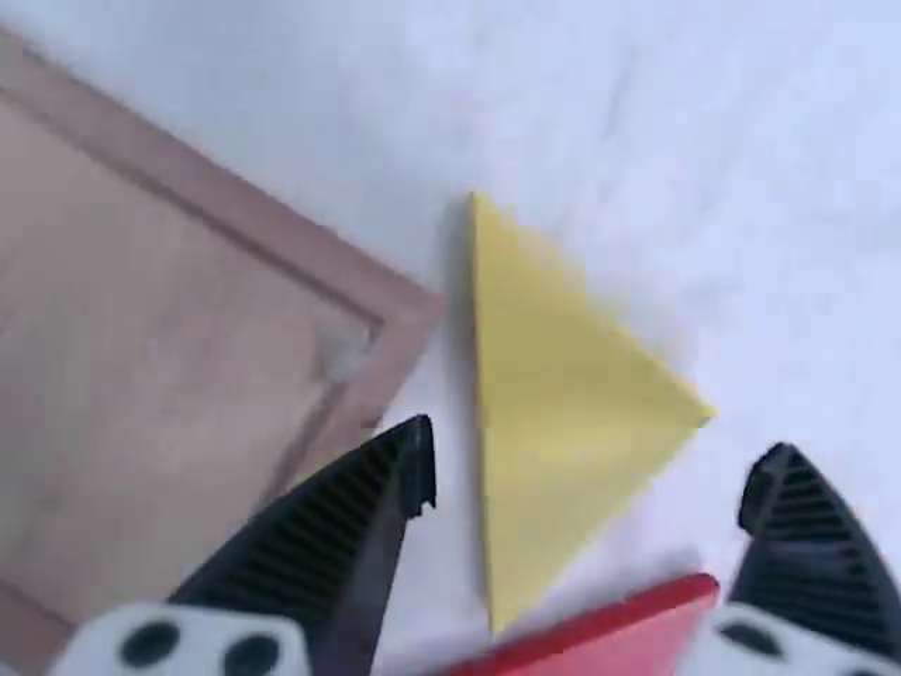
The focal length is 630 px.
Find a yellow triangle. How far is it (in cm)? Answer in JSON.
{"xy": [583, 418], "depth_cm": 13.6}
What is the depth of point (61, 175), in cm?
12.9
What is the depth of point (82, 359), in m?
0.14
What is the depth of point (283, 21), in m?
0.13
